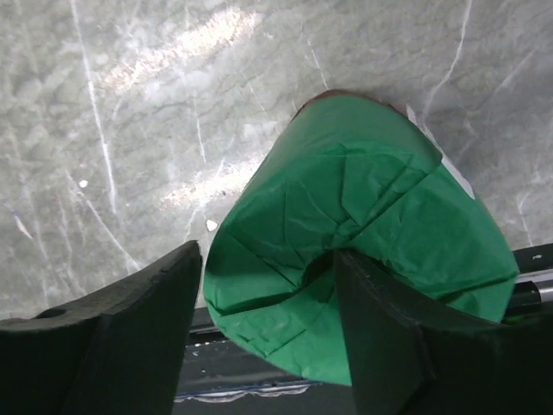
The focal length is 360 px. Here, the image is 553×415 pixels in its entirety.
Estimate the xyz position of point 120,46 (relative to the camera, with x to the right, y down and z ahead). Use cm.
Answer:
(-9.9, -10.3, 22.7)

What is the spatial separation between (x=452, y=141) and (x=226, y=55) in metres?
0.145

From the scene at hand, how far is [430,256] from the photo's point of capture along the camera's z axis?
0.132 m

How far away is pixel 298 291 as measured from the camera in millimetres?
148

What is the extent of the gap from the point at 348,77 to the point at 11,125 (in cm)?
25.1

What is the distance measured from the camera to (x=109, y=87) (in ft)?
0.787

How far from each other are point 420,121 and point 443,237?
0.342 ft

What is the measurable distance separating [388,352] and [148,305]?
0.058 metres

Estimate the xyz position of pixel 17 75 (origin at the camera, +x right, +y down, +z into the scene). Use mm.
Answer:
(-182, -93, 250)

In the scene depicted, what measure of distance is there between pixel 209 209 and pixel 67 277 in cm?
16.9

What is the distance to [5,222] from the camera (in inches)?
12.40

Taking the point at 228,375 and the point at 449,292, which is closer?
the point at 449,292

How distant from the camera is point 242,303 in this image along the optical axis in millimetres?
153

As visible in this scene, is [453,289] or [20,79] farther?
[20,79]

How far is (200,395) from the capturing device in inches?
14.23

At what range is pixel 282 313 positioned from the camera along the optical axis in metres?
0.151

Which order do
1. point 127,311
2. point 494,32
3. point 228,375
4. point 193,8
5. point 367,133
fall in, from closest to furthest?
point 127,311, point 367,133, point 494,32, point 193,8, point 228,375

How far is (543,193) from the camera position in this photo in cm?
21.4

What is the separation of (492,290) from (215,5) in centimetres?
20.1

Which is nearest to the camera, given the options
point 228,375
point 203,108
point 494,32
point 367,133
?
point 367,133

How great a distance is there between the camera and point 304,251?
0.458 ft

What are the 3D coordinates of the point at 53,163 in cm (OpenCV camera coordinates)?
(-17.3, -3.4, 27.7)

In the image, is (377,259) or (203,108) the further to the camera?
(203,108)
